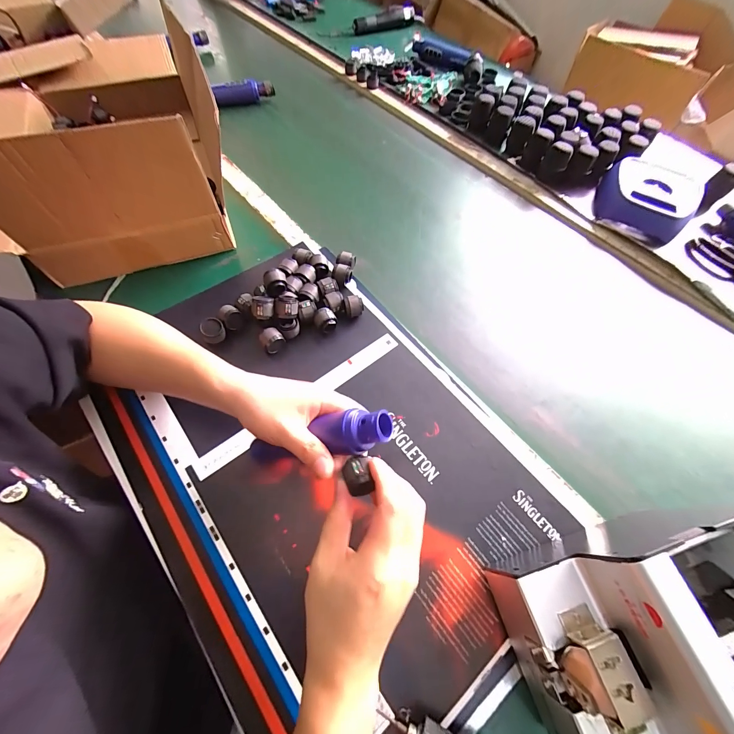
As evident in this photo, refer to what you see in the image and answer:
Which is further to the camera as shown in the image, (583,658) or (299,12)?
(299,12)

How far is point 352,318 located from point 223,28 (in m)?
1.338

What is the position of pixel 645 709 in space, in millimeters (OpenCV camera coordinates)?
(183, 225, 212)

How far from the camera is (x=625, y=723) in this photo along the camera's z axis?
0.684 feet

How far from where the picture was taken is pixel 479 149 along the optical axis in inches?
27.48

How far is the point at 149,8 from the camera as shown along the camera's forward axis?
3.351 ft

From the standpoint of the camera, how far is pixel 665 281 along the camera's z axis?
0.548 metres

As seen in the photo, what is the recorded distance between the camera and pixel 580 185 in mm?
647

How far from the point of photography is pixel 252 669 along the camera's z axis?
285 mm

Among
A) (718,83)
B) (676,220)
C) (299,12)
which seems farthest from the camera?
(718,83)

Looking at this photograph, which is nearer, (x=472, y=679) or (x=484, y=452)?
(x=472, y=679)

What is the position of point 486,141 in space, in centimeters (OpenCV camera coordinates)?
(26.1, -49.5, 70.6)

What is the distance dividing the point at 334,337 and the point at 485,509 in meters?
0.284

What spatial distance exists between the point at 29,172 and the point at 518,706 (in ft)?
2.392

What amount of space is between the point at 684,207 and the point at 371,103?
69.7 cm

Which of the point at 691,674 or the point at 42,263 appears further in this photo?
the point at 42,263

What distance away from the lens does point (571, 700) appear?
232mm

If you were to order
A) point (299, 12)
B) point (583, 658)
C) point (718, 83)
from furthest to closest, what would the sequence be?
point (718, 83)
point (299, 12)
point (583, 658)

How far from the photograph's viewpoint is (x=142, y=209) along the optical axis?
421 millimetres

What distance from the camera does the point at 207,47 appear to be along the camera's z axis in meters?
0.863

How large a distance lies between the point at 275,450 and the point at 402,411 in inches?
6.26

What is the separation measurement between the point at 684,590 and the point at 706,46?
7.211ft

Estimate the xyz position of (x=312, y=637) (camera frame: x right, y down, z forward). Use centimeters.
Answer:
(-3.8, 19.0, 22.6)
